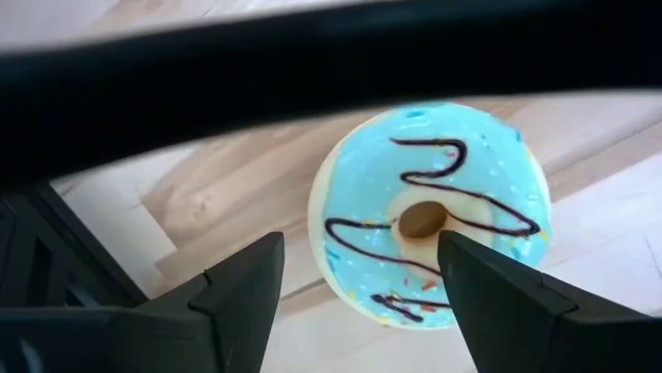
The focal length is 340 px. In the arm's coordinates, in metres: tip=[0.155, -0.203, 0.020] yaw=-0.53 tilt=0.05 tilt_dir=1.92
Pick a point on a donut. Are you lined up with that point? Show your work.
Donut: pixel (432, 170)
Where the gripper would land: (363, 236)
Offset right in the image ≈ 0.021 m
Offset up in the image ≈ 0.025 m
Image right, in the arm's axes = (cos(yaw), sin(yaw)) = (cos(-0.53), sin(-0.53)) = (0.863, -0.506)
Image up, in the arm's axes = (-sin(yaw), cos(yaw)) = (0.506, 0.863)
Move = offset right · image right + offset up · image up = 0.021 · (0.863, -0.506) + 0.025 · (0.506, 0.863) = (0.031, 0.011) m
Goal = tip + move = (0.155, -0.203) + (0.031, 0.011) = (0.186, -0.192) m
Length of the move = √(0.031² + 0.011²) = 0.033 m
Lined up (within 0.02 m)? 0.033 ≥ 0.02, so no
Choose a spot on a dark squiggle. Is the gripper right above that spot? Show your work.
Dark squiggle: pixel (532, 229)
Where the gripper would land: (363, 236)
Offset right in the image ≈ 0.054 m
Offset up in the image ≈ 0.006 m
Image right, in the arm's axes = (cos(yaw), sin(yaw)) = (cos(-0.53), sin(-0.53)) = (0.863, -0.506)
Image up, in the arm's axes = (-sin(yaw), cos(yaw)) = (0.506, 0.863)
Move = offset right · image right + offset up · image up = 0.054 · (0.863, -0.506) + 0.006 · (0.506, 0.863) = (0.050, -0.022) m
Goal = tip + move = (0.155, -0.203) + (0.050, -0.022) = (0.205, -0.225) m
Length of the move = √(0.050² + (-0.022)²) = 0.055 m
Lined up (within 0.02 m)? 0.055 ≥ 0.02, so no
